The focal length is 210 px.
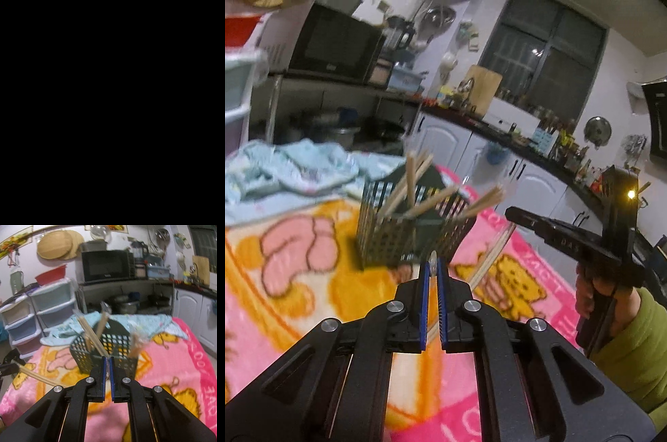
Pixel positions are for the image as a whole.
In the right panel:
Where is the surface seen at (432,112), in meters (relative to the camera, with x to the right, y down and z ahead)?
(-0.090, -0.792, 1.387)

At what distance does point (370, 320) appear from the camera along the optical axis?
0.068 m

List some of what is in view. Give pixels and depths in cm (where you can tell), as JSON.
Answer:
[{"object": "green sleeve", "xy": [644, 340]}, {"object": "dark lattice caddy", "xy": [396, 238], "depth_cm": 29.1}, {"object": "clear sleeve", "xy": [490, 260]}]

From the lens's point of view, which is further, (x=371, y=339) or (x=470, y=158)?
(x=470, y=158)

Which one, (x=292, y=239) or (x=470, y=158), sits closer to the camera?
(x=292, y=239)

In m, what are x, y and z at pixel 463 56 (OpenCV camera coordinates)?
(0.208, -1.579, 1.561)

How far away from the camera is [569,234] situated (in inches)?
6.83

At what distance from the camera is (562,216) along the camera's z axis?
51.08 inches

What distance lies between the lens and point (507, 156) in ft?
4.478

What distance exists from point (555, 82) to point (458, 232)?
214.1cm

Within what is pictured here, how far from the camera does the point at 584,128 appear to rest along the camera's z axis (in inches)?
61.54

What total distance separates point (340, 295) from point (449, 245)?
0.197 metres

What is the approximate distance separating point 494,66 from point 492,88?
1.179 ft

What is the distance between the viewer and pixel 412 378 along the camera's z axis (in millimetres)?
196

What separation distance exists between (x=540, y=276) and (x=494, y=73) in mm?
1869

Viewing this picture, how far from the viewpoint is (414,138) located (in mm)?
1515

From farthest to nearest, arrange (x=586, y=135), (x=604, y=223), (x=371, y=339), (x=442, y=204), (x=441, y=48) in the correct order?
(x=586, y=135)
(x=441, y=48)
(x=442, y=204)
(x=604, y=223)
(x=371, y=339)

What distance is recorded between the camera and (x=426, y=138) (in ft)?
4.891
